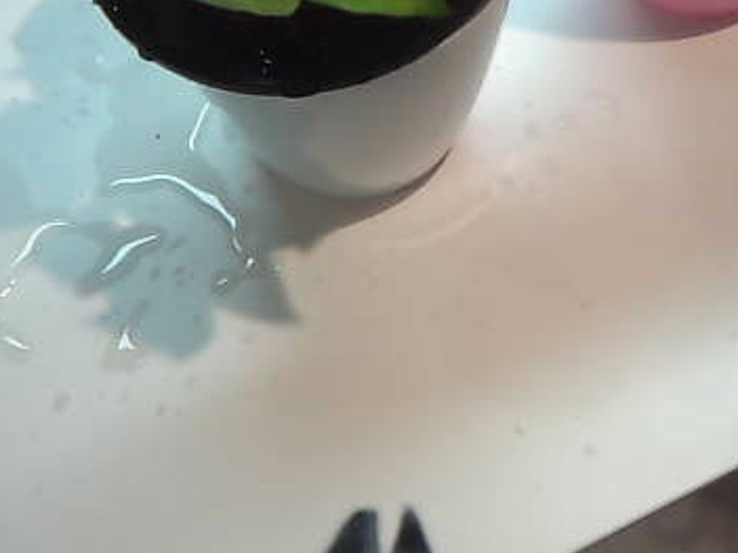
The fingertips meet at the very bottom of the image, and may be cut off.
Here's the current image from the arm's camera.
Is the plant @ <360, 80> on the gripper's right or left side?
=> Left.
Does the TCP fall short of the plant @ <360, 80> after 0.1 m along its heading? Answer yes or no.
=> Yes.
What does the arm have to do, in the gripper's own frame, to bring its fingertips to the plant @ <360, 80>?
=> Left by 0.027 m / down by 0.033 m / forward by 0.189 m.
